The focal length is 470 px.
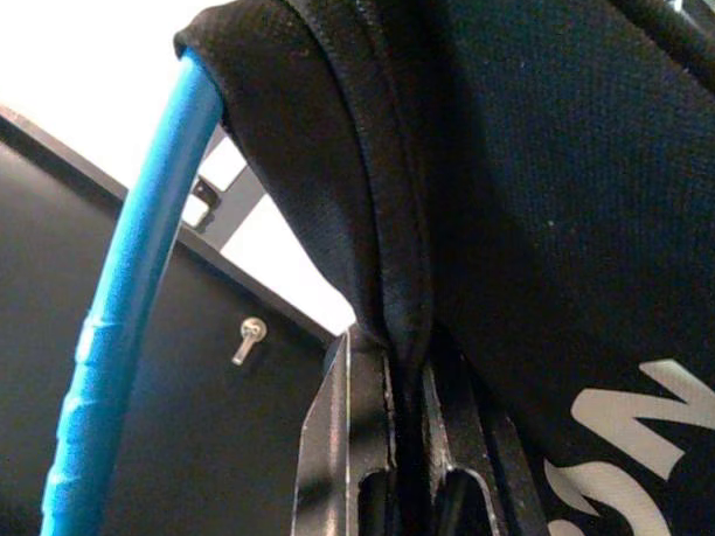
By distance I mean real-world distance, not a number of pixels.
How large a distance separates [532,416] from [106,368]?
0.255ft

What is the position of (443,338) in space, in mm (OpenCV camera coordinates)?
(14, 12, 80)

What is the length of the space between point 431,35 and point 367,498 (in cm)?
6.4

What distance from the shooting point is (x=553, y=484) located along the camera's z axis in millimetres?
103

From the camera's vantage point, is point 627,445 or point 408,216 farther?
point 627,445

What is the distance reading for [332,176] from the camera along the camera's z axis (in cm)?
6.5

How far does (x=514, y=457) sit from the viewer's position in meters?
0.066

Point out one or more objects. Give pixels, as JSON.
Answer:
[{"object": "blue hanger bar", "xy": [123, 339]}]

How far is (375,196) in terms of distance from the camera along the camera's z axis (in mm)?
65

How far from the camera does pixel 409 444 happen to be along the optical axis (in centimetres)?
7.2

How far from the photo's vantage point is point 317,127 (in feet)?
0.209

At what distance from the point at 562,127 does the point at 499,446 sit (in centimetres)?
4.5

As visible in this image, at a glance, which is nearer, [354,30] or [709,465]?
[354,30]

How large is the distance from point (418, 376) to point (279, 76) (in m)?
0.048

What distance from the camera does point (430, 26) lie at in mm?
67

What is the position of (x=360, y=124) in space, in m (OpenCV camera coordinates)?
(0.000, -0.019, 0.063)

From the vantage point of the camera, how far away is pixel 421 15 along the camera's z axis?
6.6cm
